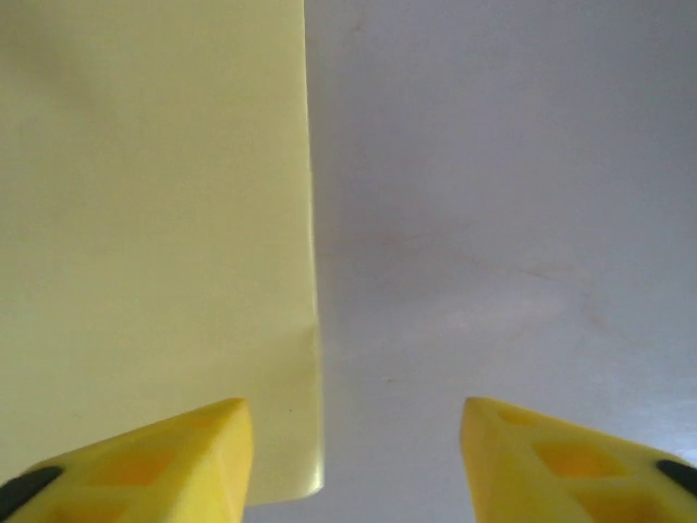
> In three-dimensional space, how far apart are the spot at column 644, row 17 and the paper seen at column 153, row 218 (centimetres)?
My estimate is 13.0 cm.
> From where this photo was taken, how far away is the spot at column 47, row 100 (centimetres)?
Maybe 9.8 cm.
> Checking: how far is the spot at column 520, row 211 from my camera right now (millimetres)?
It's roughly 115 mm from the lens.
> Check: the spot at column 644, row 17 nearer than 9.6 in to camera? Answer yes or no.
Yes
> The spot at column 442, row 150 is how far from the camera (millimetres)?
I'd estimate 108 mm.
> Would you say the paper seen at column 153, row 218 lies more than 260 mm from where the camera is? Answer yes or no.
No
